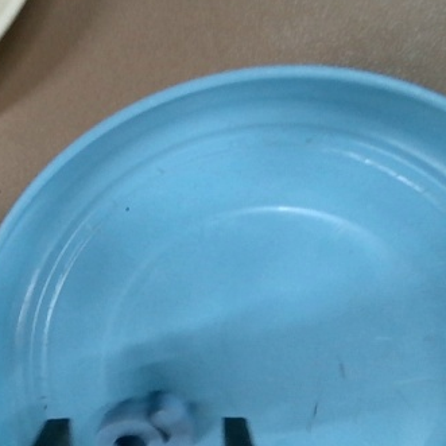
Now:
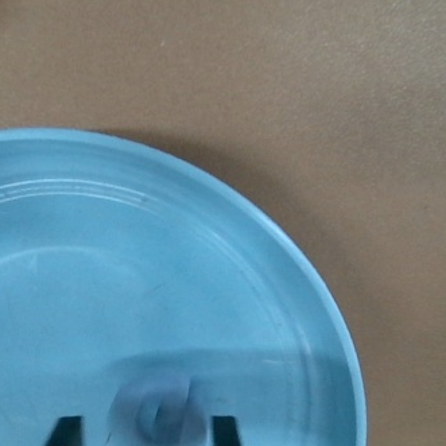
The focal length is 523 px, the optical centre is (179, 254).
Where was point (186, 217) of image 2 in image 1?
[359, 146]
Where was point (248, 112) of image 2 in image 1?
[393, 25]
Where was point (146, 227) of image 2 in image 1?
[315, 168]
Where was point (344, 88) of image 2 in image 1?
out of view
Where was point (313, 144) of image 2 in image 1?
out of view
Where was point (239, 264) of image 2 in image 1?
[422, 183]
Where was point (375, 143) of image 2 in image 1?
out of view
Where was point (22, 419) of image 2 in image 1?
[218, 411]
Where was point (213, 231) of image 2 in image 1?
[390, 153]
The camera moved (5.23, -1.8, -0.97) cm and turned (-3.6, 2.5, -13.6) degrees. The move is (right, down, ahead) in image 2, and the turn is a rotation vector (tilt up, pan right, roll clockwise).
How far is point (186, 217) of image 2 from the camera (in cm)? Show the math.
In image 1: (359, 146)
Lens distortion: small
Without the rotation = (359, 146) rotated by (3.6, -2.5, 13.6) degrees = (360, 156)
Disparity in x = 360 - 186 = 174 px
Pixels from centre = 360 - 179 = 181 px
Depth = (focal length * move right - pixels from centre * move ahead) / disparity = (523 * 5.23 - 181 * (-0.97)) / 174 = (2735.29 - (-175.57)) / 174 = 2910.86 / 174 = 16.7 cm
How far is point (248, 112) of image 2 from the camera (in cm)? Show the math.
In image 1: (393, 25)
Lens distortion: small
Without the rotation = (393, 25) rotated by (3.6, -2.5, 13.6) degrees = (424, 45)
Disparity in x = 424 - 248 = 176 px
Pixels from centre = 424 - 179 = 245 px
Depth = (focal length * move right - pixels from centre * move ahead) / disparity = (523 * 5.23 - 245 * (-0.97)) / 176 = (2735.29 - (-237.65)) / 176 = 2972.94 / 176 = 16.9 cm
